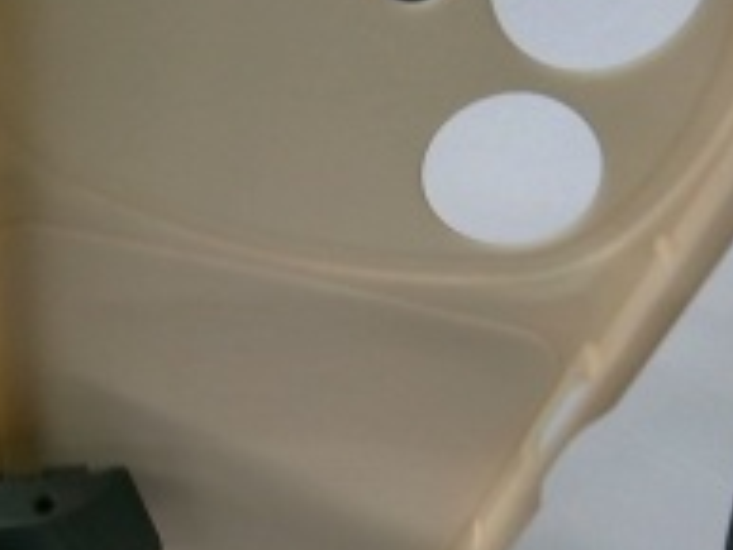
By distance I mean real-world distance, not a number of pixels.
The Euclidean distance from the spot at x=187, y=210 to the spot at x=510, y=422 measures 1.6 inches.
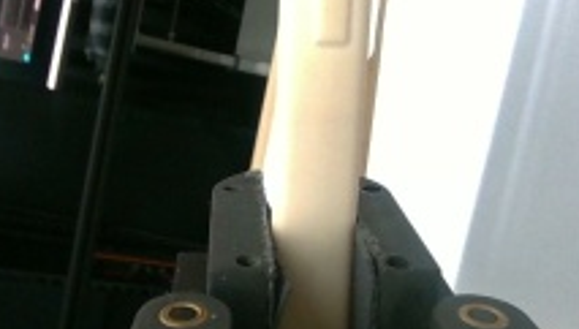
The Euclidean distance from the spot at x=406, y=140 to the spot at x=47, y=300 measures 50.9 inches.
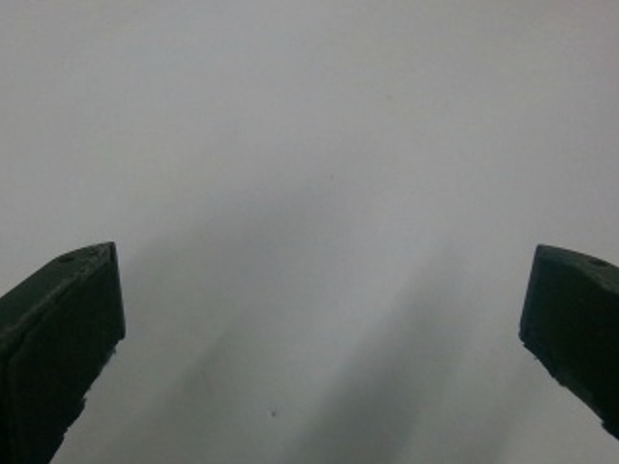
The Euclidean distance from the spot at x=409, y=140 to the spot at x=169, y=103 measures 4.0 inches.
